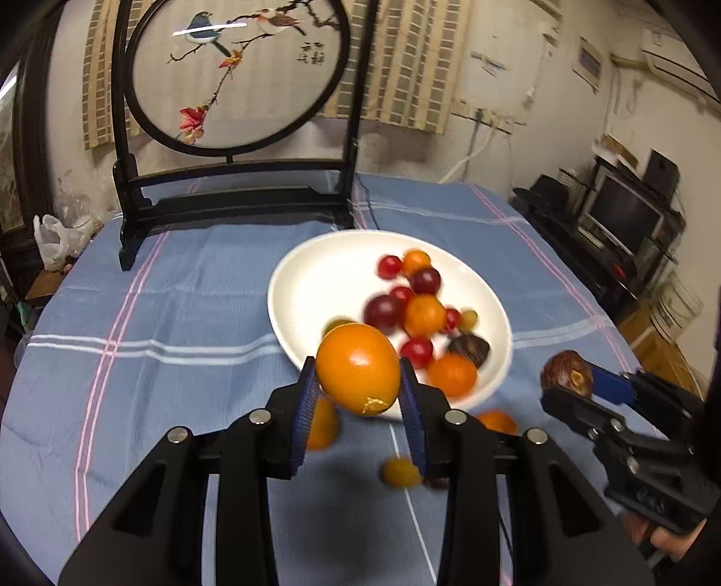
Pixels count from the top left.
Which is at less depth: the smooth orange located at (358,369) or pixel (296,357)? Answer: the smooth orange located at (358,369)
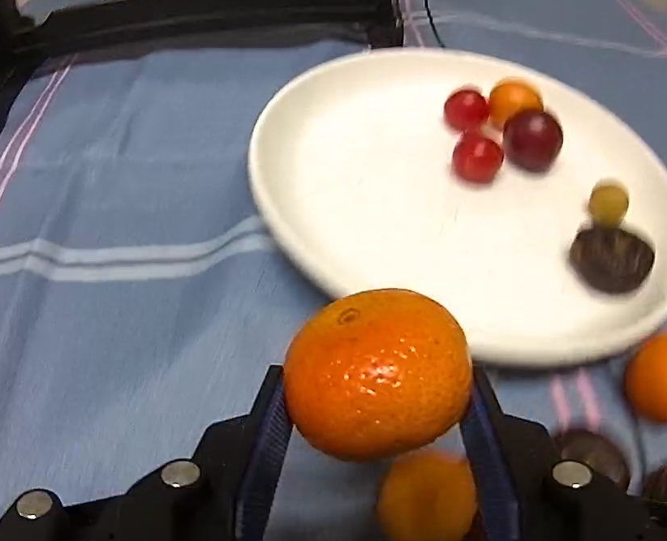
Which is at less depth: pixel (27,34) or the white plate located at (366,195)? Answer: the white plate located at (366,195)
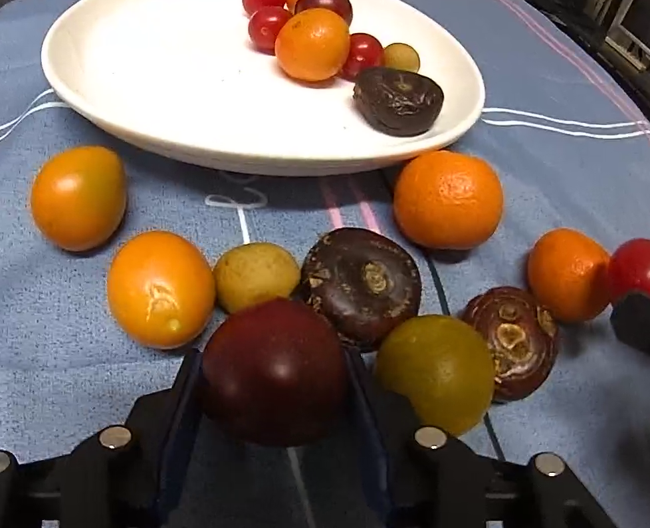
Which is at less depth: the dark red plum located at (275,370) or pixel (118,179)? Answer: the dark red plum located at (275,370)
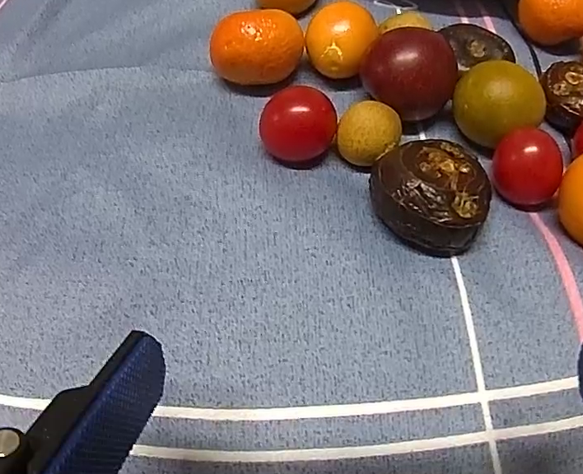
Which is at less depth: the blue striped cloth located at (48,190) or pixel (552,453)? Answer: pixel (552,453)
